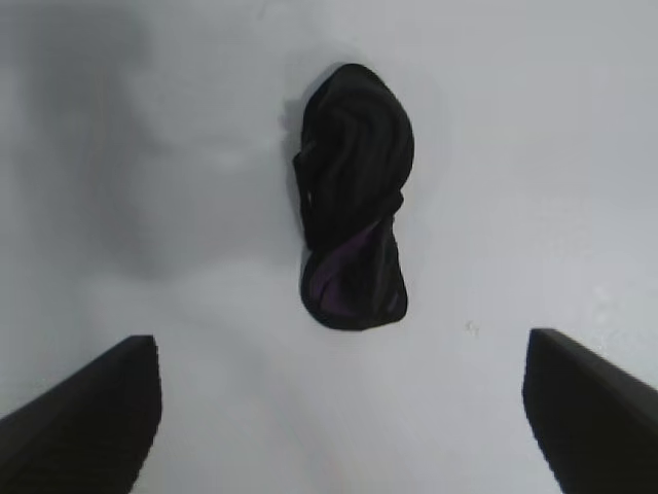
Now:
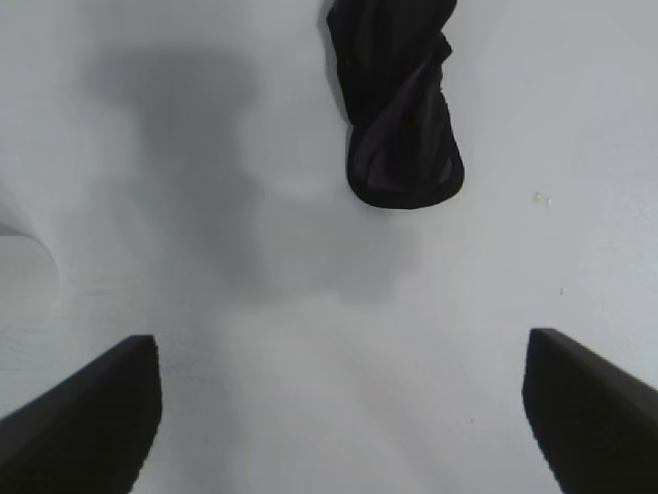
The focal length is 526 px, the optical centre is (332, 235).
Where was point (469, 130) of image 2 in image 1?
[413, 261]
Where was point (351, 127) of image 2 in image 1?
[306, 246]
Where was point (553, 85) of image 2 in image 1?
[486, 231]
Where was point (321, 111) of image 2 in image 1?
[278, 229]
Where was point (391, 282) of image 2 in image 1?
[335, 393]
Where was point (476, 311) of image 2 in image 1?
[411, 423]
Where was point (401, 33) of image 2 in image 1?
[363, 187]
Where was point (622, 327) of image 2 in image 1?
[532, 443]
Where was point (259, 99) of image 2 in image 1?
[218, 211]
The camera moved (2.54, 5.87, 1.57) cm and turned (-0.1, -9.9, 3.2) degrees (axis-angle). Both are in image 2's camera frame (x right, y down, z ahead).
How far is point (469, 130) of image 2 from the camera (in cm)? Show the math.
Same point in image 1: (413, 261)
Lens distortion: small
Corrected for the turn = (413, 261) rotated by (0.1, 9.9, -3.2) degrees = (511, 254)
Shift in y = 254 - 130 = 124 px
Pixels from centre = 254 - 235 = 19 px
Depth = (focal length * move down - pixels from centre * move ahead) / shift = (526 * 5.87 - 19 * 1.57) / 124 = (3087.62 - 29.83) / 124 = 3057.79 / 124 = 24.7 cm
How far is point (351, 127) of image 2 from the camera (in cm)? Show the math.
Same point in image 1: (306, 246)
Lens distortion: small
Corrected for the turn = (306, 246) rotated by (0.1, 9.9, -3.2) degrees = (398, 244)
Shift in y = 244 - 127 = 117 px
Pixels from centre = 244 - 235 = 9 px
Depth = (focal length * move down - pixels from centre * move ahead) / shift = (526 * 5.87 - 9 * 1.57) / 117 = (3087.62 - 14.13) / 117 = 3073.49 / 117 = 26.3 cm
